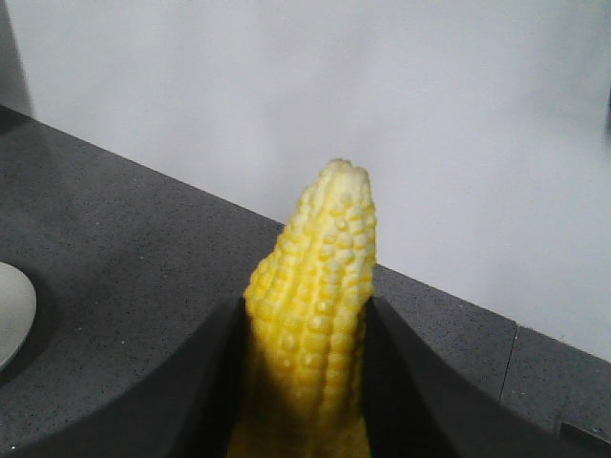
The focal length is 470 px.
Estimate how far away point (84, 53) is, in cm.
64.4
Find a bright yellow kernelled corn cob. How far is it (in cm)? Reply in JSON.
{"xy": [308, 291], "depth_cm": 10.2}
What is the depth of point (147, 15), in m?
0.55
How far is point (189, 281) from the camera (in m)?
0.55
